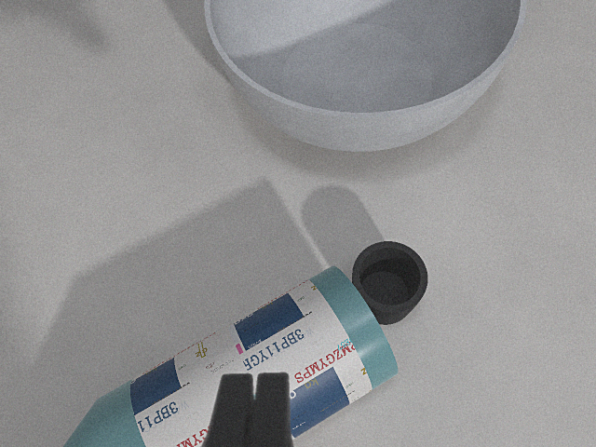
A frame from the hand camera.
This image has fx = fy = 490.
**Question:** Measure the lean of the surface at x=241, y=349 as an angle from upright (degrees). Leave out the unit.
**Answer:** 70

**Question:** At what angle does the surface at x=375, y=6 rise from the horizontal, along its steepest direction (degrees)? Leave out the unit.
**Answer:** 44

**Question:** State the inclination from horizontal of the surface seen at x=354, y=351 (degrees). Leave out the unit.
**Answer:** 29

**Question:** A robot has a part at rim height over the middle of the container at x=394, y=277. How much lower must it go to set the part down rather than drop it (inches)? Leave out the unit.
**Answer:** 1.3

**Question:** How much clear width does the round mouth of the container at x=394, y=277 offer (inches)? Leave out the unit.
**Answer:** 1.3

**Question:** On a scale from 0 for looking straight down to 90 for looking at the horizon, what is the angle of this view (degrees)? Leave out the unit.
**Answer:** 25

